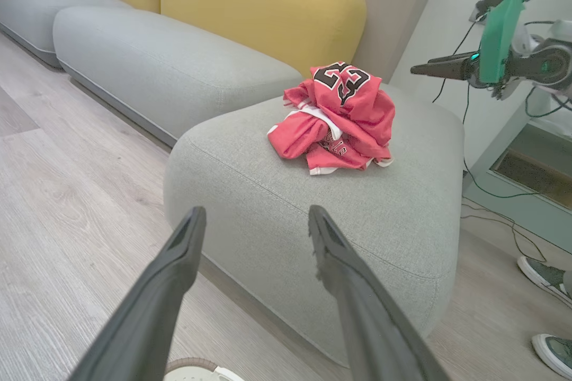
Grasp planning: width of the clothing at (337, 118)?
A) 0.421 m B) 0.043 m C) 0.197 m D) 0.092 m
C)
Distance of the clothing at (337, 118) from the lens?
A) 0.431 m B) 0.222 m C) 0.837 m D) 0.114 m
A)
